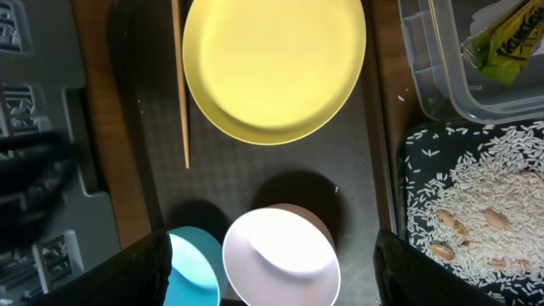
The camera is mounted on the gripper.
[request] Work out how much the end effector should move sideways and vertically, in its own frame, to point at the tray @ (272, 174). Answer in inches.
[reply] It's 0.1 in right and 3.0 in down.
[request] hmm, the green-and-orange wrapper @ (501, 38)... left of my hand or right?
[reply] I'd say right.
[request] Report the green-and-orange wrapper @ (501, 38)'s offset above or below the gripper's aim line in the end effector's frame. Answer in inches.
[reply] It's 2.5 in up in the gripper's frame.
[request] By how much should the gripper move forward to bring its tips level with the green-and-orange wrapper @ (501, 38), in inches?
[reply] I'd say 4.7 in.
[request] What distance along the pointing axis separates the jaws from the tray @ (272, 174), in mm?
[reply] Around 191 mm forward.
